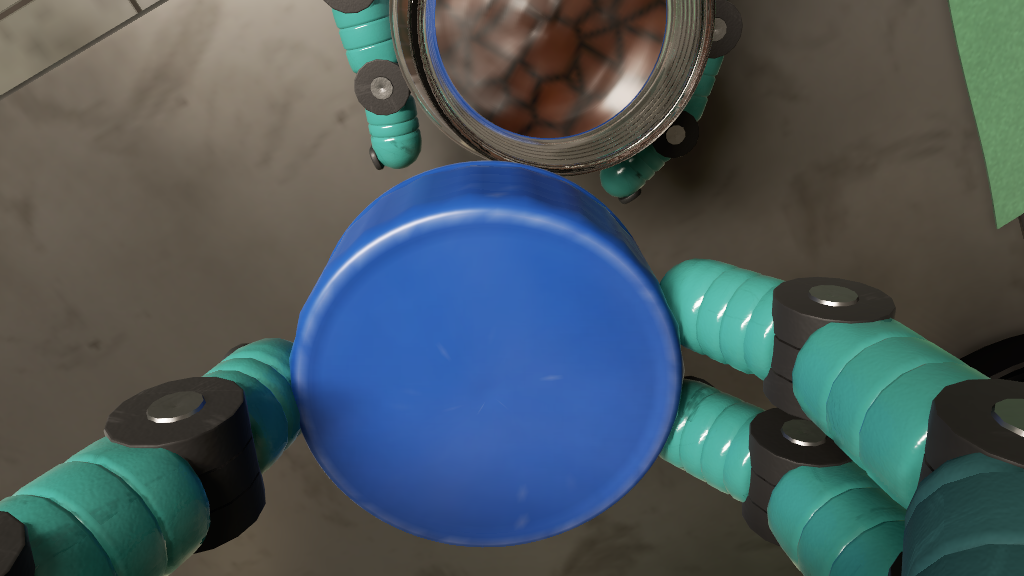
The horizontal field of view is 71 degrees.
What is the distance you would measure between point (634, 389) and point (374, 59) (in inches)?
6.37

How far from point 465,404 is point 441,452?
0.033 feet

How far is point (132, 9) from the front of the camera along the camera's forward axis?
1.074 m

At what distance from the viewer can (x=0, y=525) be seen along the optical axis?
0.078 m

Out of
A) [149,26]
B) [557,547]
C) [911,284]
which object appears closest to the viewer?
[149,26]

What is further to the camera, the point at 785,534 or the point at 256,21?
the point at 256,21

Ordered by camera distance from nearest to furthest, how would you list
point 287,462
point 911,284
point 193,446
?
point 193,446
point 911,284
point 287,462

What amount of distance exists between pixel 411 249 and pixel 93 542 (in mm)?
54

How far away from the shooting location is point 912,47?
0.300m

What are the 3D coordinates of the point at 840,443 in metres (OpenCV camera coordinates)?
(0.041, 0.020, 0.090)

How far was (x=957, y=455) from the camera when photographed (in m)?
0.070

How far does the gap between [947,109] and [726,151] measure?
96 mm

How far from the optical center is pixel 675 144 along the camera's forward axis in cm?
23.9

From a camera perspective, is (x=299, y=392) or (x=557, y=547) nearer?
(x=299, y=392)

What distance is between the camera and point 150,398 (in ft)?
0.341

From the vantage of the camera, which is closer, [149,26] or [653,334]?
[653,334]

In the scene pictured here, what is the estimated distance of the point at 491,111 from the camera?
0.186m

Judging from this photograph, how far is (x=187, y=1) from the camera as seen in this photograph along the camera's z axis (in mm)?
285

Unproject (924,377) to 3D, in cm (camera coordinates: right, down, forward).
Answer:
(4.6, 1.0, 8.1)

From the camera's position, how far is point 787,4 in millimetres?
292

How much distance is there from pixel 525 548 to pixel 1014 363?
0.844 ft

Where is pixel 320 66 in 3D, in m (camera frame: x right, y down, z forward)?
(-0.079, -0.091, 0.295)

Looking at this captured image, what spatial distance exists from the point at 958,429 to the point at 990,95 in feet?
0.991
